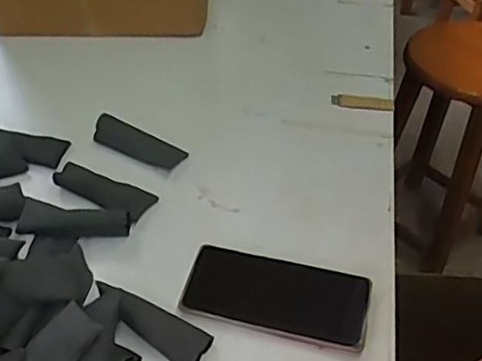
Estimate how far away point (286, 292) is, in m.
0.522
